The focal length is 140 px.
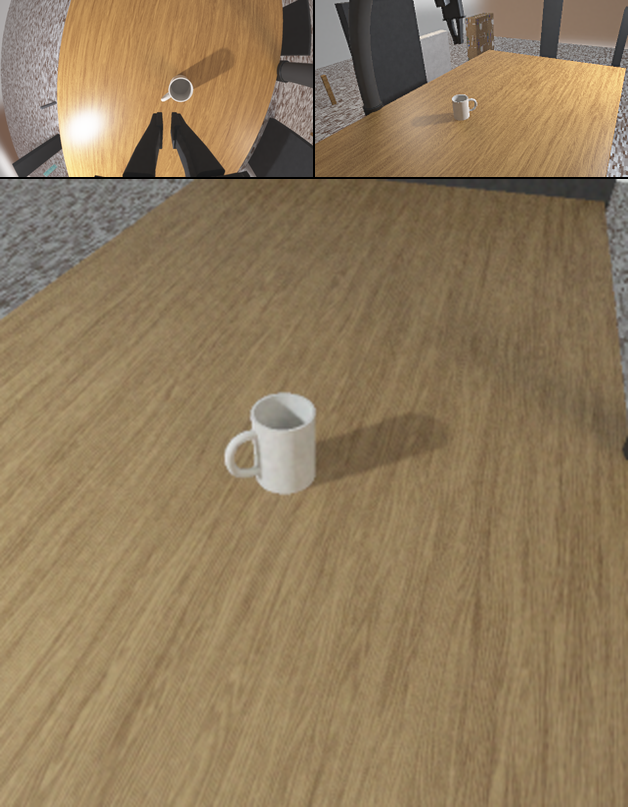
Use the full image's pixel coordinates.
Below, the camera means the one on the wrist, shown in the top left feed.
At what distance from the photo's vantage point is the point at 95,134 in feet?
1.786

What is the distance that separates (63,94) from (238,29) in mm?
768

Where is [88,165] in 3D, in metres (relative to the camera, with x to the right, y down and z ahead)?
(-0.375, 0.421, 0.599)

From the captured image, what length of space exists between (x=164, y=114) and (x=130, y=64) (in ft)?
0.706

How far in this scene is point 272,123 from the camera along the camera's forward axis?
116.9cm

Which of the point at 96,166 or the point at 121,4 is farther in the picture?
the point at 96,166

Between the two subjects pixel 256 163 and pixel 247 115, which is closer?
pixel 247 115

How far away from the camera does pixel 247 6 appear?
36.3 cm

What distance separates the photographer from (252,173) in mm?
1247

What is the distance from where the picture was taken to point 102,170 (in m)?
0.586

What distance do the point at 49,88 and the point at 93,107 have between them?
1765mm

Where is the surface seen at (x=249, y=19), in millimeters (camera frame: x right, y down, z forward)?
(338, -251, 371)

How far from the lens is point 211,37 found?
408mm

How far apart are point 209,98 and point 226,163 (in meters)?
0.323

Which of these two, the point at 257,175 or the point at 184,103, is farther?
the point at 257,175

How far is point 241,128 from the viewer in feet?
1.465

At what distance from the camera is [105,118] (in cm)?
52.0
